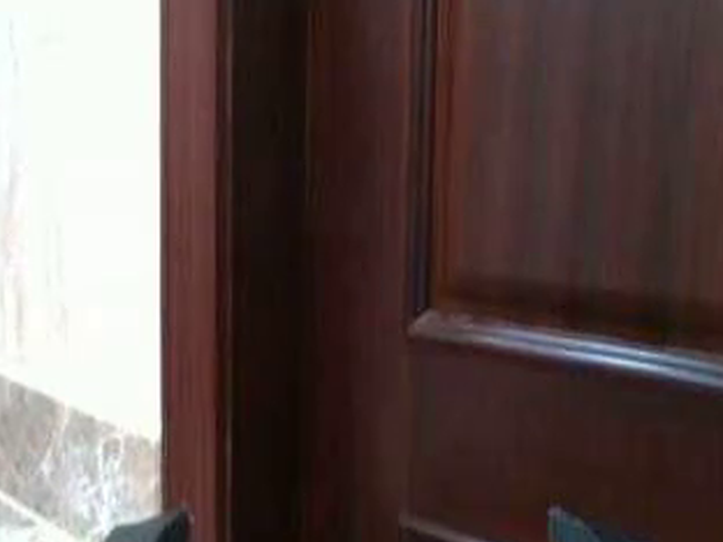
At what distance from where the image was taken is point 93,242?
2.485 ft

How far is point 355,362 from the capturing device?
67.5cm

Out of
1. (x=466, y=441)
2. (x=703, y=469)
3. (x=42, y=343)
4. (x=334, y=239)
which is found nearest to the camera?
(x=703, y=469)

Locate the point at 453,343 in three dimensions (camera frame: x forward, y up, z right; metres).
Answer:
(0.614, -0.044, 0.074)

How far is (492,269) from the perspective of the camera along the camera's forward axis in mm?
593

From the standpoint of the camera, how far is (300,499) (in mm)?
717

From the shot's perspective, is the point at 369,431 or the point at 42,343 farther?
the point at 42,343

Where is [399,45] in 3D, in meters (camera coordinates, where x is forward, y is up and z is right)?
(0.636, 0.142, 0.032)

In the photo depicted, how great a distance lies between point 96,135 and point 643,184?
51.7 centimetres

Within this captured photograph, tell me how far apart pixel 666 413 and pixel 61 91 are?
630 mm

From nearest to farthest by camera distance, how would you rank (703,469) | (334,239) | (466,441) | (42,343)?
(703,469), (466,441), (334,239), (42,343)

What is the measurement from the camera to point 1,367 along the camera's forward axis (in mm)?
864

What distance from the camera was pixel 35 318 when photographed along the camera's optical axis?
829 millimetres

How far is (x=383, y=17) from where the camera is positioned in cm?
64.5

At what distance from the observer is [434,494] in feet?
2.06

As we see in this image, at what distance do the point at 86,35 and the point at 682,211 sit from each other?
576 millimetres

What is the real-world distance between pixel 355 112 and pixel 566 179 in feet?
0.65

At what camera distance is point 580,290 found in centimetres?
55.0

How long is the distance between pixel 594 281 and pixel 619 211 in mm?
41

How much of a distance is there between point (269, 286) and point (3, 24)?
17.52 inches

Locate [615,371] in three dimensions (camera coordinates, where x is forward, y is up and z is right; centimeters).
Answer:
(53.4, -5.3, 17.8)

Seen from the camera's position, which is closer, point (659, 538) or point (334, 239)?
point (659, 538)
